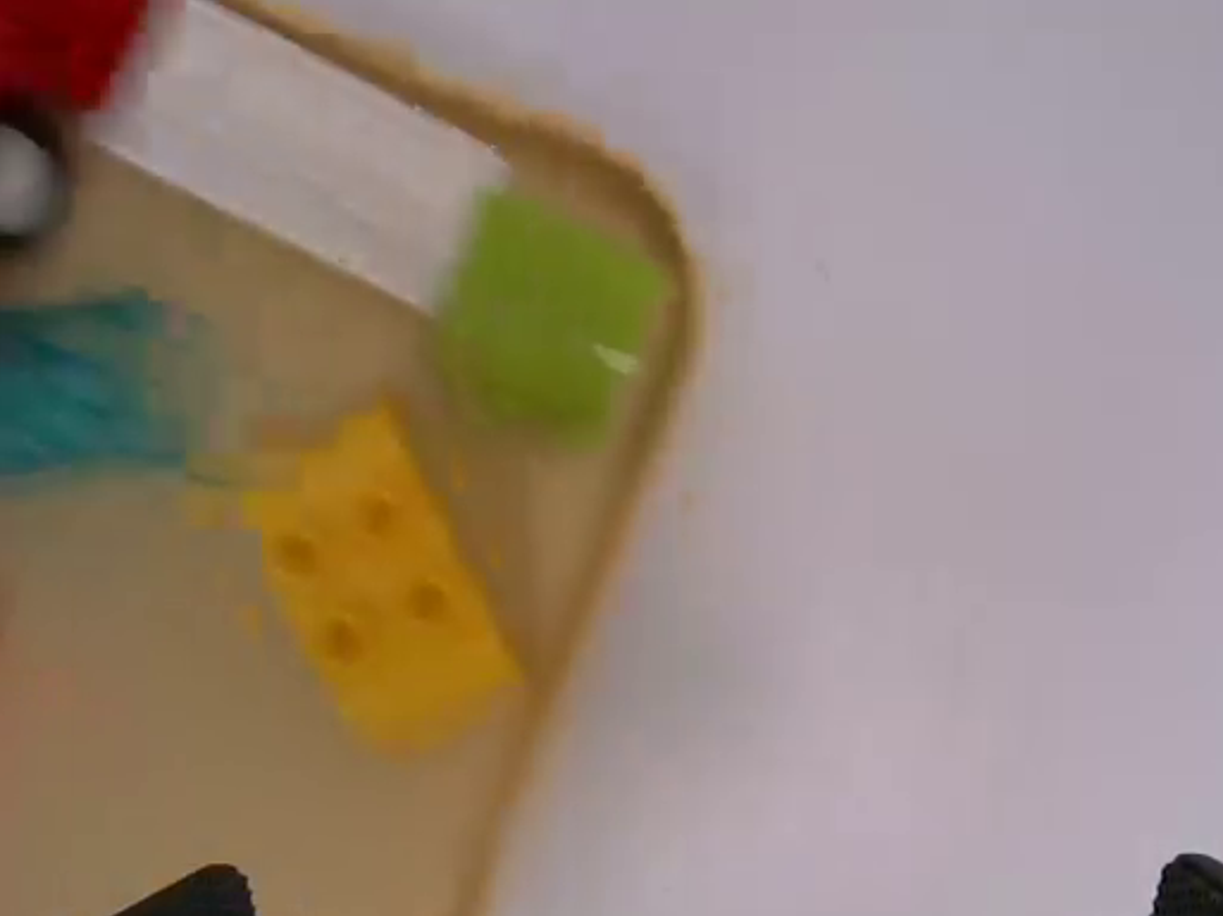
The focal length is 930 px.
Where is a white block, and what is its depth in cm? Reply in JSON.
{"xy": [289, 141], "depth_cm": 16.5}
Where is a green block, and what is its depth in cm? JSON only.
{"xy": [547, 316], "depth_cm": 15.9}
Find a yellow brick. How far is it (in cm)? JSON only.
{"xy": [389, 578], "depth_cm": 16.3}
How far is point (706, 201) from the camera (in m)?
0.189
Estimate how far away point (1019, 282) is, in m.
0.197
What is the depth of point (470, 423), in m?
0.185
